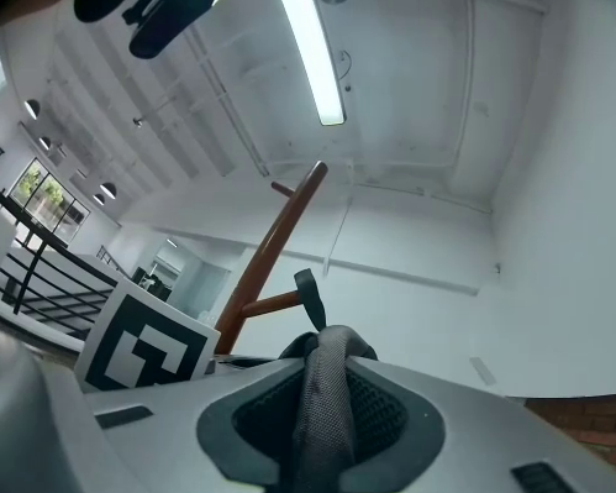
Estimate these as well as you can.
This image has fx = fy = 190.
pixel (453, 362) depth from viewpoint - 0.895 metres.
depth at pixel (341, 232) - 1.805 metres.
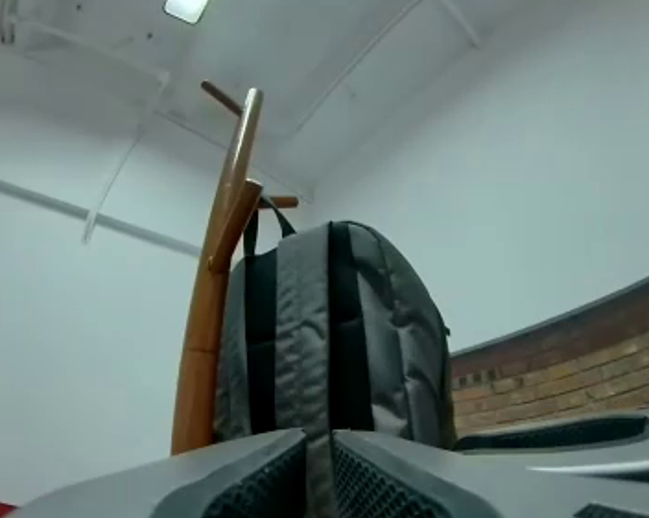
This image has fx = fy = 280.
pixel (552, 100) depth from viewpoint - 1.035 metres.
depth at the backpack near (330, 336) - 0.217 metres.
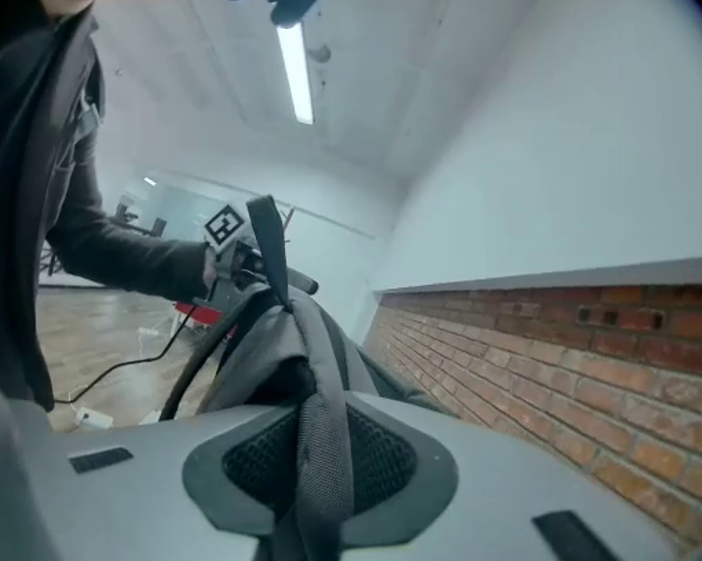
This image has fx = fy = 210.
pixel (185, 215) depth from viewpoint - 4.280 metres.
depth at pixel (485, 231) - 0.769 metres.
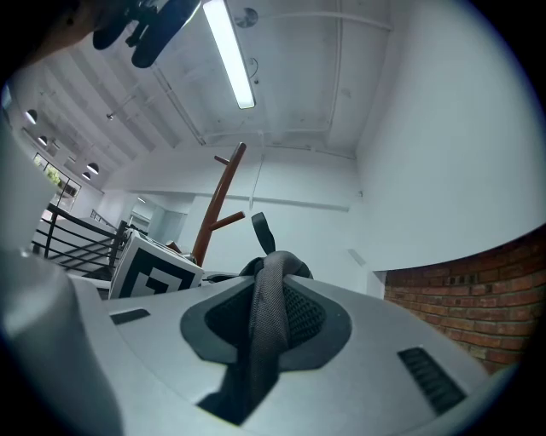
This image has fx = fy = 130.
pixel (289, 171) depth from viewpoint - 1.827 metres.
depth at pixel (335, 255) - 1.314 metres.
